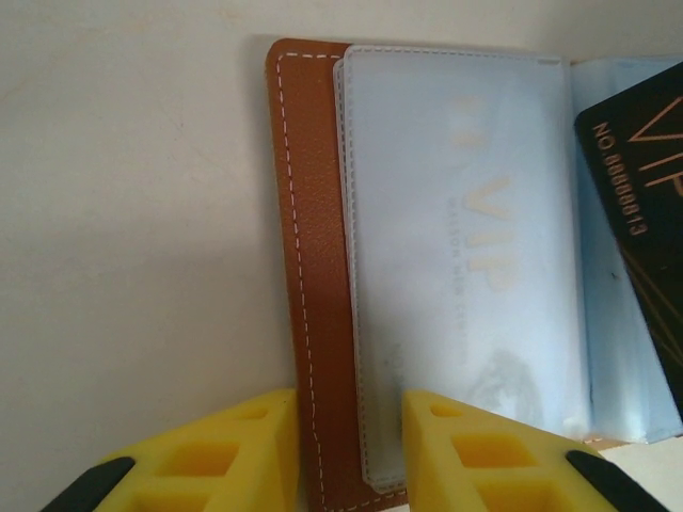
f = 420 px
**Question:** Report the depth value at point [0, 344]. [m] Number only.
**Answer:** 0.080

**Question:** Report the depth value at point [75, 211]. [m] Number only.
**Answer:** 0.083

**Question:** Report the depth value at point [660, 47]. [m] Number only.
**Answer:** 0.122

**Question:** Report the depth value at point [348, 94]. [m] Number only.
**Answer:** 0.087

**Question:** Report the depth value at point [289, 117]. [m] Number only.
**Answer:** 0.085

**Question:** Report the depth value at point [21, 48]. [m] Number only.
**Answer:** 0.080

